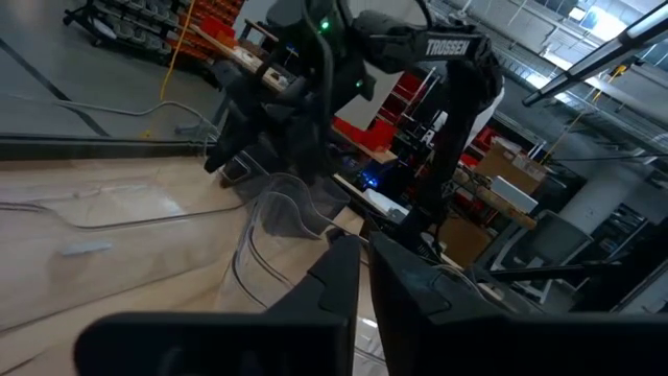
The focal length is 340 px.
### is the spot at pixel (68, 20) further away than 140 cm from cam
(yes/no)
Yes

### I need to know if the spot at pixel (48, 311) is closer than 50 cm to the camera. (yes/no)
Yes

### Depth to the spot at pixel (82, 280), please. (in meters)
About 0.263 m

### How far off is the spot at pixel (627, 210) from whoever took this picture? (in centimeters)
About 415.1 cm

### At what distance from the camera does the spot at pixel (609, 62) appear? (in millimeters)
About 2935 mm

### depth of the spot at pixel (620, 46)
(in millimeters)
About 2668 mm

